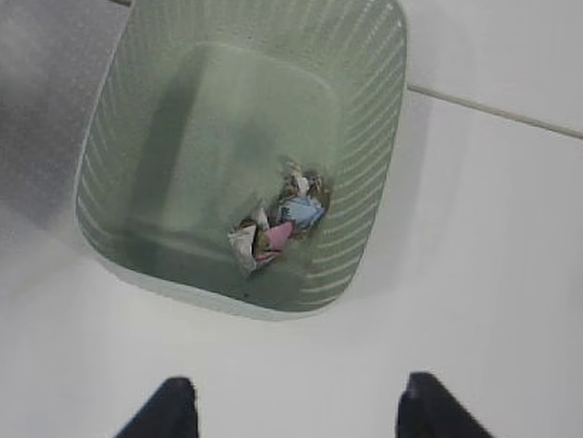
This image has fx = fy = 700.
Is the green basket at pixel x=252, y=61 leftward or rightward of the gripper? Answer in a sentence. In this image, the green basket at pixel x=252, y=61 sits on the gripper's left.
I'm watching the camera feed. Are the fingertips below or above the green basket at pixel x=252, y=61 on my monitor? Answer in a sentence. In the picture, the fingertips are below the green basket at pixel x=252, y=61.
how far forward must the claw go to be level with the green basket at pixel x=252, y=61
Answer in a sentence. In the gripper's forward direction, the gap from the tips to the green basket at pixel x=252, y=61 measures 39.0 cm.
